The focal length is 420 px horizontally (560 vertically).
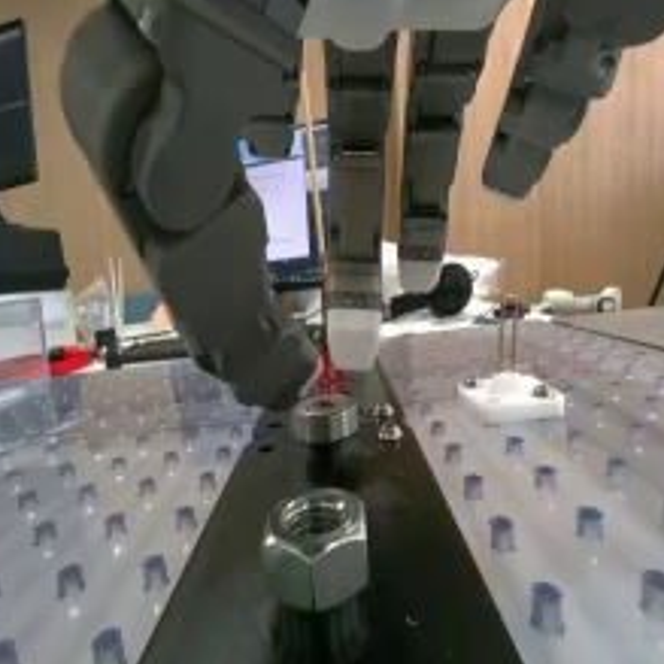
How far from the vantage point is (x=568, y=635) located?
8.3cm

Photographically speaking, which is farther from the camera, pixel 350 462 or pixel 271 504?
pixel 350 462

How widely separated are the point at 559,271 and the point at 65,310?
2.67 metres

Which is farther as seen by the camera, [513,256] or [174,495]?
[513,256]

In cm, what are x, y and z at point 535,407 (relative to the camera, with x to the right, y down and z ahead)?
(9.0, 2.5, 18.3)

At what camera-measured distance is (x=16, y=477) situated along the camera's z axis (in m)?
0.19

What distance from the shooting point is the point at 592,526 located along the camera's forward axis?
112mm

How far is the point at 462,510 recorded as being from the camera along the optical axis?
0.13 metres

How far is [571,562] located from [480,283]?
1070 mm

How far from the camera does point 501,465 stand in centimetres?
14.9

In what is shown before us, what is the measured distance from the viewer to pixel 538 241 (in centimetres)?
253.8

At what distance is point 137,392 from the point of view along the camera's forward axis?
32.0 cm

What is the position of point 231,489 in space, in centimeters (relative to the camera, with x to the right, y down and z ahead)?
(-3.3, 4.0, 13.8)

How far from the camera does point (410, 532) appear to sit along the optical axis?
10.7 centimetres

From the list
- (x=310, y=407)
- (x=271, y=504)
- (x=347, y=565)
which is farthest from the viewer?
(x=310, y=407)

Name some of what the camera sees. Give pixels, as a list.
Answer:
- silver metal ring-shaped bearing (325, 419)

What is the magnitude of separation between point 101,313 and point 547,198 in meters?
2.56

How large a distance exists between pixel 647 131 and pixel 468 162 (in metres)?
1.18
